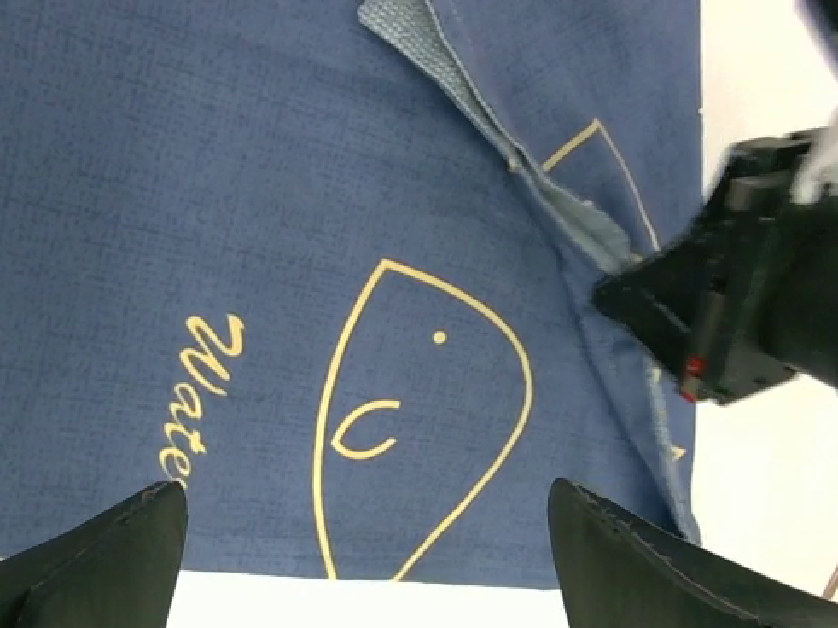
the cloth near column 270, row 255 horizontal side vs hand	Left
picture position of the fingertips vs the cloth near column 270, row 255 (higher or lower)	Lower
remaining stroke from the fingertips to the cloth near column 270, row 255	15.3 centimeters
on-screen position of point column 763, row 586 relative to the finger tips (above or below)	Below
